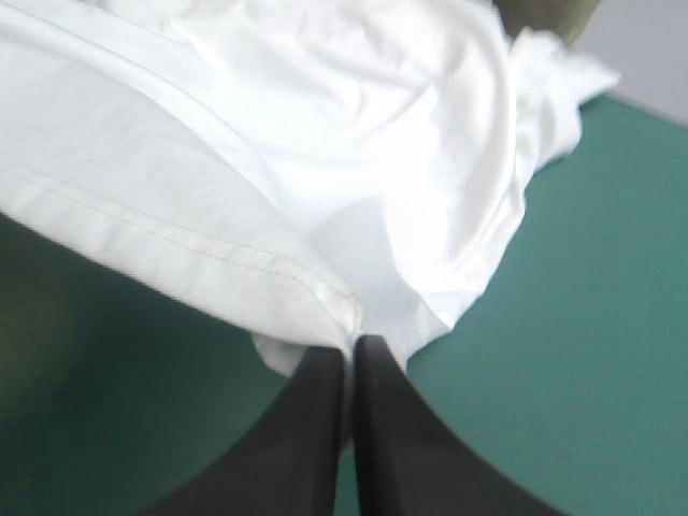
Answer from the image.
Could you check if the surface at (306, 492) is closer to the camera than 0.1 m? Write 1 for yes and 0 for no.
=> 1
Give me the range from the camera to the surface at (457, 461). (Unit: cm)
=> 7.3 cm
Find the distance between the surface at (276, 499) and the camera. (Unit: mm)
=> 62 mm
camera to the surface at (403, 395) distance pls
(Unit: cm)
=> 9.1 cm
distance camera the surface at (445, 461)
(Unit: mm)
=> 72 mm
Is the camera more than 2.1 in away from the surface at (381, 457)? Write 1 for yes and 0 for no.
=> 1
